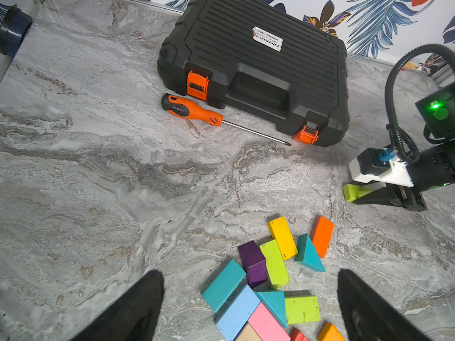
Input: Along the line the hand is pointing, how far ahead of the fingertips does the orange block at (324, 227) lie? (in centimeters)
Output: about 21.0 cm
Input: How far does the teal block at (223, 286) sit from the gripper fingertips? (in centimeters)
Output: about 21.3 cm
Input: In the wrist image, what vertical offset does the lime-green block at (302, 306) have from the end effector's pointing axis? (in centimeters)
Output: down: 21.6 cm
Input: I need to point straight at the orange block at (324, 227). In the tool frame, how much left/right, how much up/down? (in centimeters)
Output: right: 12.9 cm; down: 15.8 cm
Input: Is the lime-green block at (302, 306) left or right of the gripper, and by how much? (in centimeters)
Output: right: 7.5 cm
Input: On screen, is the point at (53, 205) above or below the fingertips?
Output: above
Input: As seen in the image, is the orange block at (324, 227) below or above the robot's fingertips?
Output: above
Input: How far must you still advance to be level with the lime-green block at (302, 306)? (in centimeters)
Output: about 11.5 cm
